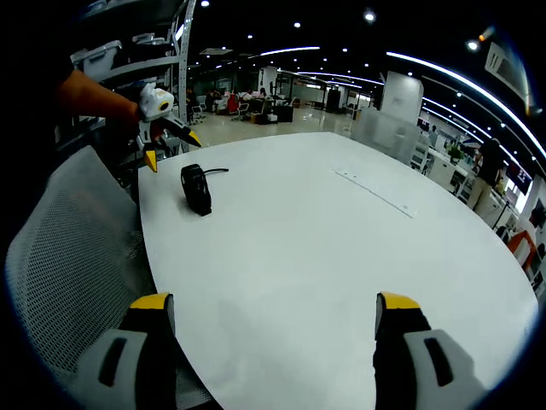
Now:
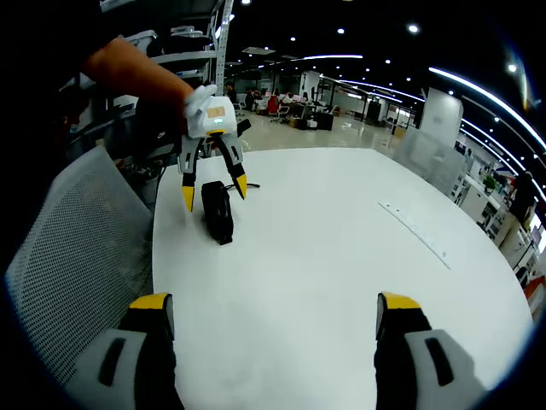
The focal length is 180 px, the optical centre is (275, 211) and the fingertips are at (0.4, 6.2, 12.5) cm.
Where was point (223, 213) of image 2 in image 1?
[202, 189]
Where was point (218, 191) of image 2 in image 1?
[196, 171]
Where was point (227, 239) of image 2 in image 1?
[207, 210]
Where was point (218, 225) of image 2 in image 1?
[198, 199]
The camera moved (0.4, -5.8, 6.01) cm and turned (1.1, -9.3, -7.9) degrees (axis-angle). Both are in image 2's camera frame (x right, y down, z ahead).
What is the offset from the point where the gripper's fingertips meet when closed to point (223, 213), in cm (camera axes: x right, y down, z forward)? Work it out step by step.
Same point in image 1: (202, 189)
Lens distortion: too large to triangulate
Estimated depth ≈ 29.8 cm
Right of the camera ≈ -8.8 cm
Down from the camera ≈ 0.4 cm
From the fingertips = (right, down, depth) − fingertips = (-8.8, 0.4, 29.8) − (0.4, 6.2, 12.5) = (-9.2, -5.8, 17.3) cm
Is that point where the fingertips would close? no
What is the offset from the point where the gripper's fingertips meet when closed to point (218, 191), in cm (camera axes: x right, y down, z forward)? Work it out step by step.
Same point in image 1: (196, 171)
Lens distortion: too large to triangulate
Estimated depth ≈ 29.8 cm
Right of the camera ≈ -9.7 cm
Down from the camera ≈ -3.4 cm
From the fingertips = (right, down, depth) − fingertips = (-9.7, -3.4, 29.8) − (0.4, 6.2, 12.5) = (-10.1, -9.6, 17.3) cm
Is that point where the fingertips would close? no
